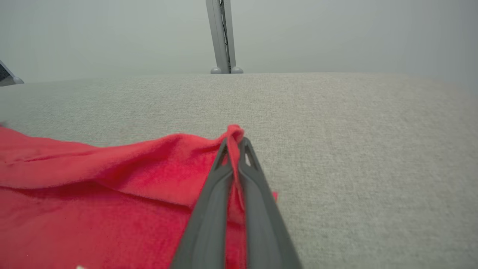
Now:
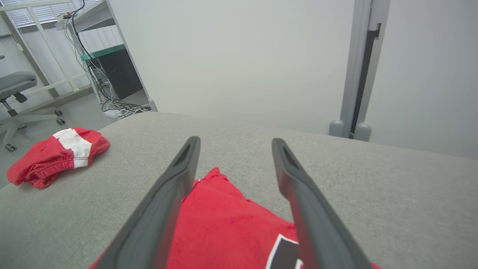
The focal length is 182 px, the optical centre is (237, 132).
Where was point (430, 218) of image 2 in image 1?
[217, 110]
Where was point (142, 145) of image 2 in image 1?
out of view
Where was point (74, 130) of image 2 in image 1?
out of view
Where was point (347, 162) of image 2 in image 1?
[176, 87]
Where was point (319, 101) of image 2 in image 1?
[195, 50]
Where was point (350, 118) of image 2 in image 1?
[225, 65]
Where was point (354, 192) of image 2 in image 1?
[167, 106]
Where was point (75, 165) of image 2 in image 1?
out of view
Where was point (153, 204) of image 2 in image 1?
on the gripper
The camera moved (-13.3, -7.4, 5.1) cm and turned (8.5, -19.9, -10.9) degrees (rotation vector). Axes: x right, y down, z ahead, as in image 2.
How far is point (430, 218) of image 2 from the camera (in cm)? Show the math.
Same point in image 1: (217, 110)
Lens distortion: too large to triangulate
Depth by eye ≈ 16.6 cm
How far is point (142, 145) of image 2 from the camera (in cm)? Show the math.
Same point in image 1: out of view, so can't triangulate
Depth by eye ≈ 37.2 cm
